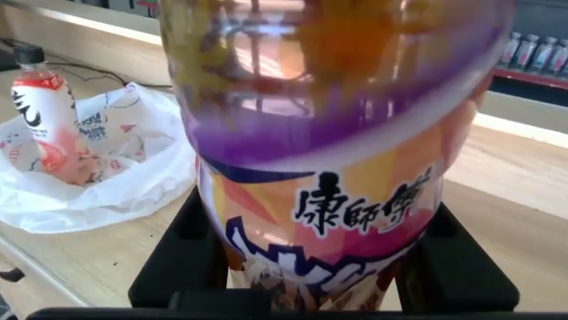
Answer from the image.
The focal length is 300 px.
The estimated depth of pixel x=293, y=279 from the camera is 75 millimetres.
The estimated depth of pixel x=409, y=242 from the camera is 76 millimetres.
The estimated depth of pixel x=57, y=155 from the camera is 408 millimetres.
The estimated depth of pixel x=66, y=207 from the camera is 329 millimetres.
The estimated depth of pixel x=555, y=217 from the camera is 464 millimetres.
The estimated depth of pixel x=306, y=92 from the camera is 51 millimetres.
